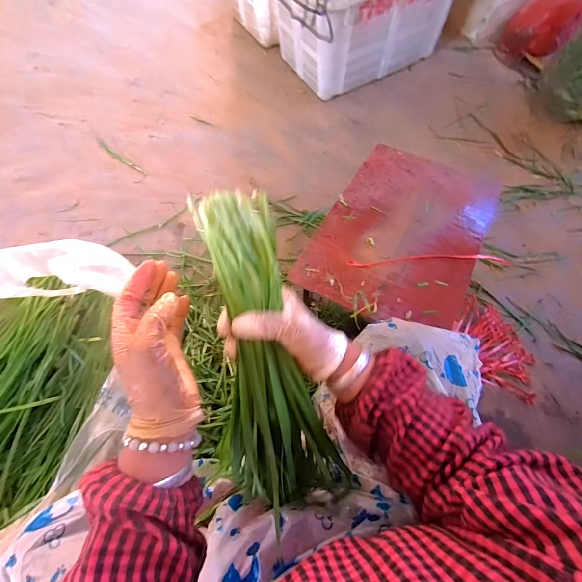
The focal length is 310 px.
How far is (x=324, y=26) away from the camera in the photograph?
108.3cm

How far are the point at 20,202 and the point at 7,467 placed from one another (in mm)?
1023

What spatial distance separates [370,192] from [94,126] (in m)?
1.299

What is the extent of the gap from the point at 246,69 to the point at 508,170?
1271 millimetres

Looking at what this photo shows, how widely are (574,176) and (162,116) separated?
1759 millimetres

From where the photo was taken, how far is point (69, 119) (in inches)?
54.12

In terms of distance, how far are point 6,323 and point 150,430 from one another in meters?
0.614

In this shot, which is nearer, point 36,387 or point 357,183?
point 36,387

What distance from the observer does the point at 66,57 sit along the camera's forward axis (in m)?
1.605

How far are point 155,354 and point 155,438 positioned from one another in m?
0.067

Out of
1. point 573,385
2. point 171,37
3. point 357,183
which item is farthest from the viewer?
point 171,37

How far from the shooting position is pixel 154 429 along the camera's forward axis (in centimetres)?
24.8

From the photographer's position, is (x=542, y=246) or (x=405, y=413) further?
(x=542, y=246)

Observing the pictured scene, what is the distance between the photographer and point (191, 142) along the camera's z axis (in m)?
1.292

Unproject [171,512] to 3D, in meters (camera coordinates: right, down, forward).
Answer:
(-0.092, 0.171, 0.239)

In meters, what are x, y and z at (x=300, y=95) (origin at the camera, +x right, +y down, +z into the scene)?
(0.043, -0.914, 1.448)

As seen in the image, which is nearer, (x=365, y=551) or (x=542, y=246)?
(x=365, y=551)

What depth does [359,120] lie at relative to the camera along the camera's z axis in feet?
4.335

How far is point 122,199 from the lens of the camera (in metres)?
1.160

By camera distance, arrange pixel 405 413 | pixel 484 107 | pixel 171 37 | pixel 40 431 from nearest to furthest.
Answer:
1. pixel 405 413
2. pixel 40 431
3. pixel 484 107
4. pixel 171 37

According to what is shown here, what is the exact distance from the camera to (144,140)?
1297mm

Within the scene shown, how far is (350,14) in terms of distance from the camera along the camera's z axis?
1115 mm

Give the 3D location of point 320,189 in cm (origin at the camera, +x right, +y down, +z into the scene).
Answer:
(10.9, -37.9, 114.9)
